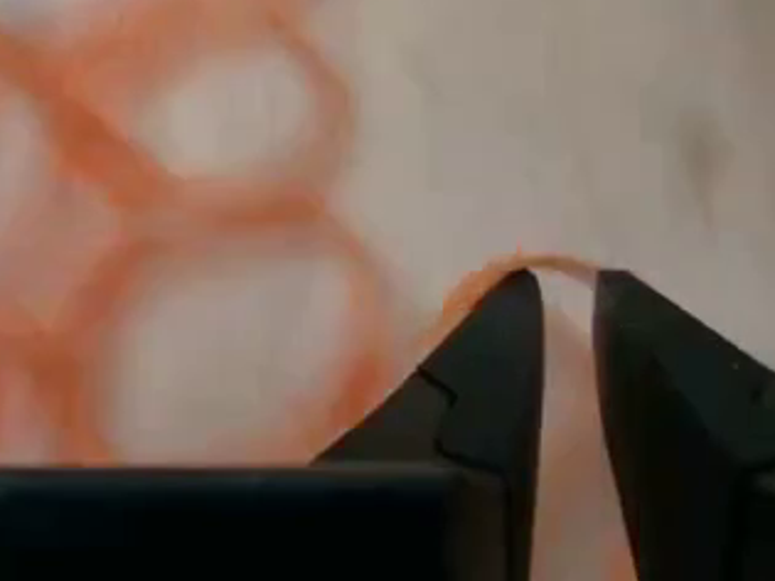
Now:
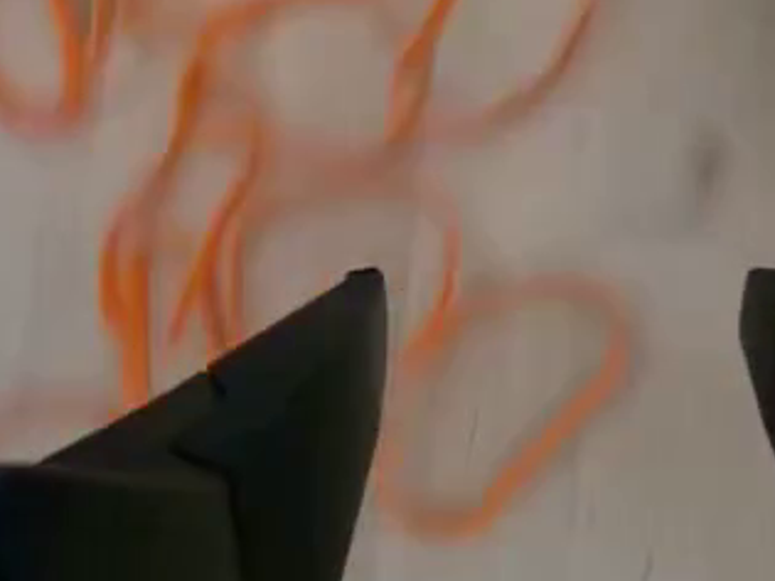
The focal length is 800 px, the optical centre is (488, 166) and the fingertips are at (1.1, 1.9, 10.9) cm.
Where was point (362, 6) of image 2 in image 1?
[281, 46]
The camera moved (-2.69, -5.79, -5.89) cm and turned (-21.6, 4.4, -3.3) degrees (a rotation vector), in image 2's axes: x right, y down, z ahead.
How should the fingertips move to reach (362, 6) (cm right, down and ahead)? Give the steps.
In image 1: (281, 46)
Lens distortion: small
With the camera's turn undone = (281, 46) rotated by (21.6, -4.4, 3.3) degrees = (195, -323)
Parallax in y = -323 - 6 = -329 px
Pixels from centre = -323 - 166 = -489 px
Depth = (focal length × move down - pixels from centre × move ahead) / parallax = (800 × (-5.79) - (-489) × (-5.89)) / (-329) = (-4632 - 2880.21) / (-329) = -7512.21 / (-329) = 22.8 cm
Right of the camera = (x - centre x) × depth / focal length = (362 - 488) × 22.8 / 800 = -3.6 cm
Down from the camera = (y - centre y) × depth / focal length = (6 - 166) × 22.8 / 800 = -4.6 cm
Offset = (right, down, depth) - fingertips = (-3.6, -4.6, 22.8) - (1.1, 1.9, 10.9) = (-4.7, -6.5, 11.9) cm
Would closing now pinch that exact spot? no
